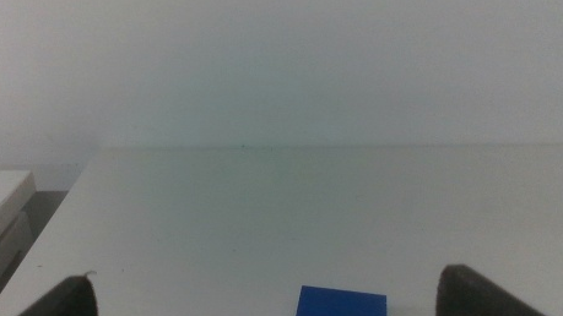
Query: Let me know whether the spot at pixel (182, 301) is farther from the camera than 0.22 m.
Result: Yes.
